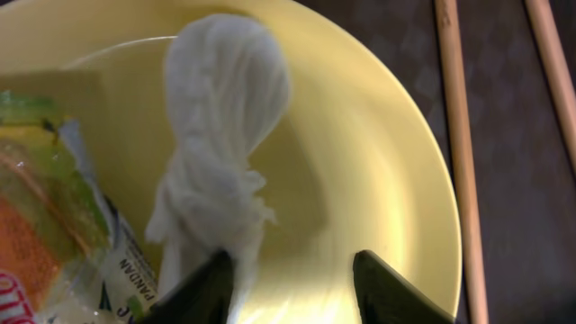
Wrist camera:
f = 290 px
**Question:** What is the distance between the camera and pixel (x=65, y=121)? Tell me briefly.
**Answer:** Maybe 9.0 cm.

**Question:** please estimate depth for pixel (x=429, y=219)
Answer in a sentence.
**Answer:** The depth is 11.0 cm.

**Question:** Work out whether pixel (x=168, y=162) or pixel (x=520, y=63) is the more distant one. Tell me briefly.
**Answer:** pixel (x=520, y=63)

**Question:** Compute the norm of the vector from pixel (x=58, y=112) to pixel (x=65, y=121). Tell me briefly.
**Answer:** Somewhere around 0.3 cm.

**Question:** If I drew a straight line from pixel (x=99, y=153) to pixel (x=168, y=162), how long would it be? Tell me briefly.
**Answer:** 2.3 cm

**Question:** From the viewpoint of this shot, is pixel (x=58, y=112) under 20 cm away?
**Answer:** yes

